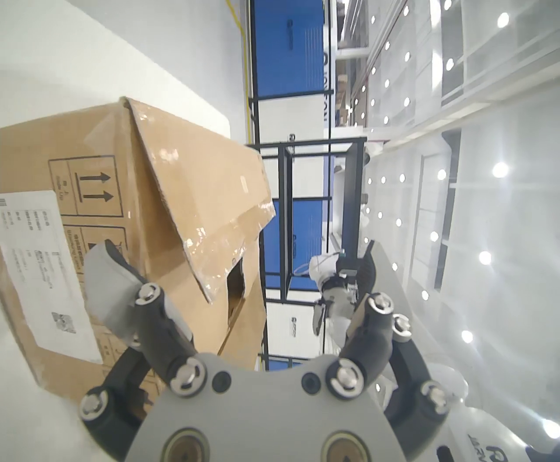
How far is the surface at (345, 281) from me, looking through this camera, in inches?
about 20.0 in
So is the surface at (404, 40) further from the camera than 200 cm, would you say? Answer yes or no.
yes
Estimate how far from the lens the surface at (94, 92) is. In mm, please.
about 229 mm
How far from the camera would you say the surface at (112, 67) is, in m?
about 0.251 m
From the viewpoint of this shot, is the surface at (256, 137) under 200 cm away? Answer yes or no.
no
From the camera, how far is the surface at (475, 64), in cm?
about 307.5 cm
